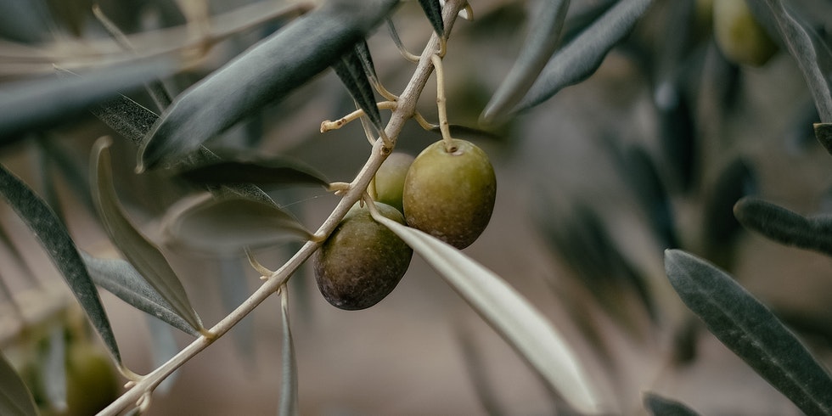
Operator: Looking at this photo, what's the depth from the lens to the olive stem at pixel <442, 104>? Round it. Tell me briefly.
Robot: Close to 0.19 m.
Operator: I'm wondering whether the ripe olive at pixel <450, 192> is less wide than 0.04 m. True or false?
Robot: True.
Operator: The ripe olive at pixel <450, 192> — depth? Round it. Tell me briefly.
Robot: Estimated at 0.19 m.
